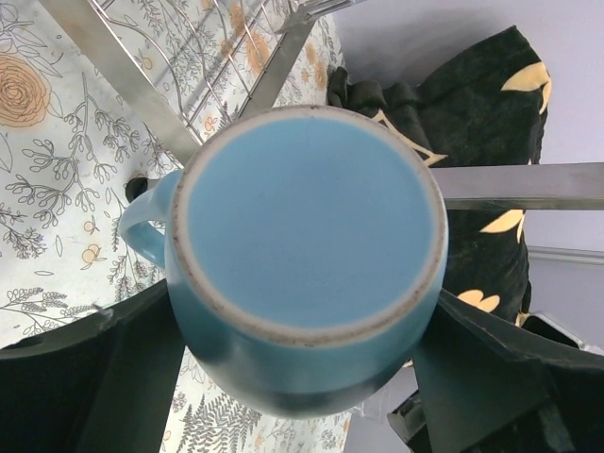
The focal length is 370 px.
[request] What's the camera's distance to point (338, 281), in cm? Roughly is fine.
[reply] 8 centimeters, roughly.
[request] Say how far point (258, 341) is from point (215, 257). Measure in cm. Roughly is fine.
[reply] I get 2 centimeters.
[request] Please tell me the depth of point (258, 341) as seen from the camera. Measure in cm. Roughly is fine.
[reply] 7 centimeters or so.
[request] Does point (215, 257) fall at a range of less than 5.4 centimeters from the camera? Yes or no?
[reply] no
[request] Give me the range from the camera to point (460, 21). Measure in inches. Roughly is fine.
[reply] 22 inches from the camera.
